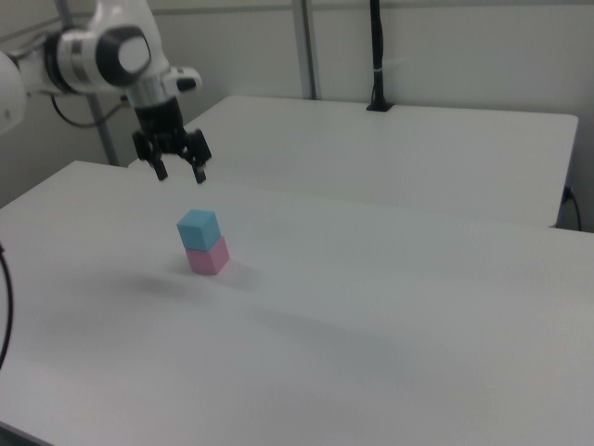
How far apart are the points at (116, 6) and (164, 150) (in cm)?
26.6
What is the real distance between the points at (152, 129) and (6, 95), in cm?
34.7
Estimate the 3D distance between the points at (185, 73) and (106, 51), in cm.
16.8
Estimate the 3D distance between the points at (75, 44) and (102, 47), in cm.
4.6
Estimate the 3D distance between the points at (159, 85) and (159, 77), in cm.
1.2
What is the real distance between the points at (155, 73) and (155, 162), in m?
0.195
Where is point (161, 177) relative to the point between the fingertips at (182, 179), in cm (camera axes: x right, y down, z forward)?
-4.3, -0.4, 1.0
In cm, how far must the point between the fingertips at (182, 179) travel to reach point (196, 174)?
5.4
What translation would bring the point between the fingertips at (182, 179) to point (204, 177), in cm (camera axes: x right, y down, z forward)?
4.8, -0.3, -3.1
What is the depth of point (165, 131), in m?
0.986
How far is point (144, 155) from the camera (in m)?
1.069
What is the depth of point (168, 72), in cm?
95.4
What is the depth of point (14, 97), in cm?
65.6
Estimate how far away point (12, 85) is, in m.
0.654
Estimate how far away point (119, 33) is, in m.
0.835
